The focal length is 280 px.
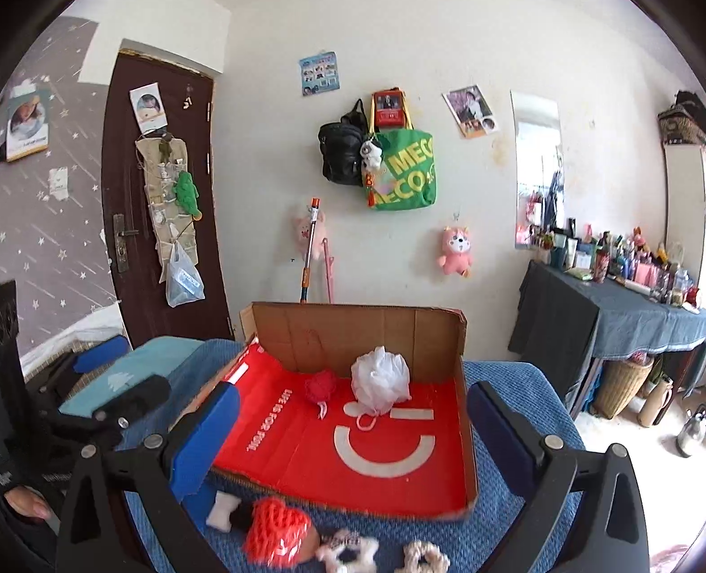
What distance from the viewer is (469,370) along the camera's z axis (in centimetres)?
46.0

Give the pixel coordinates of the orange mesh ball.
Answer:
(277, 537)

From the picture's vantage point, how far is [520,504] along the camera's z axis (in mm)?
191

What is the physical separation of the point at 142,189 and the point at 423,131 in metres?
1.343

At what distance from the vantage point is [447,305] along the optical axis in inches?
55.85

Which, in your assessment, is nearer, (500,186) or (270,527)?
(270,527)

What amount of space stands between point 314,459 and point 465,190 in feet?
4.287

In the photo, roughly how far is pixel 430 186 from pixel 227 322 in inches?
58.82

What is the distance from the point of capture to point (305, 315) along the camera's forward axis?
1.453ft

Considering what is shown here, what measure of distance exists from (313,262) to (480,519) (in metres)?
1.350

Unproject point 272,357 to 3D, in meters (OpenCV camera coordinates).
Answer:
(-0.150, 0.131, 0.481)

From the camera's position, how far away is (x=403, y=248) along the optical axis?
137.5 centimetres

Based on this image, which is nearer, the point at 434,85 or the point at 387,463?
the point at 387,463

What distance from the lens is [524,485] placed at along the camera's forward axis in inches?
2.01

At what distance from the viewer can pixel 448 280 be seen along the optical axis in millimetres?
1376

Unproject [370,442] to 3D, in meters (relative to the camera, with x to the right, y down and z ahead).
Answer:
(0.023, 0.204, 0.319)

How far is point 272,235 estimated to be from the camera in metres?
1.508

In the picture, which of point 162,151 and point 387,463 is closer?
point 387,463
